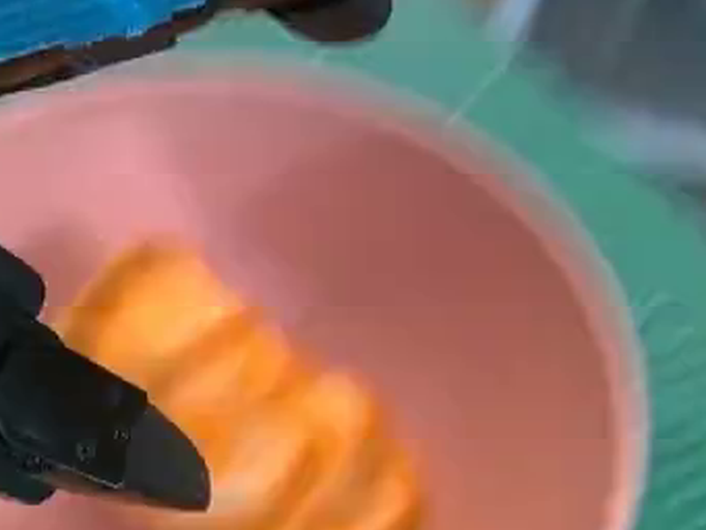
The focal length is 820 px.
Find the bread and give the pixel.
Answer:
(263,448)

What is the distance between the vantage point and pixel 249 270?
11.14 inches

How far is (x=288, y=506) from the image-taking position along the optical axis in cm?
19.2

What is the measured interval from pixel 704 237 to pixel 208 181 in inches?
10.03

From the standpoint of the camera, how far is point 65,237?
0.250 meters

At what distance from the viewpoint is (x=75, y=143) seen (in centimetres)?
24.7

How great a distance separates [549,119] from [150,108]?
0.883 ft

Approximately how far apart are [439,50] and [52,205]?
1.032 ft

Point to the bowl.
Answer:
[551, 303]

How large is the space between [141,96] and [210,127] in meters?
0.025

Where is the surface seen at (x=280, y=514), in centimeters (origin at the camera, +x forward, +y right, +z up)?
(19.1, -1.7, -5.8)

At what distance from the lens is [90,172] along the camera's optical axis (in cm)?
25.3

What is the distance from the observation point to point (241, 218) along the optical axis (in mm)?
281

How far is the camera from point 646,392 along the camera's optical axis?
1.097ft

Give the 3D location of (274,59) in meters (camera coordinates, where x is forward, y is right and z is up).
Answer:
(0.461, -0.045, 0.118)

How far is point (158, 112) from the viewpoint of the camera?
26.2 cm
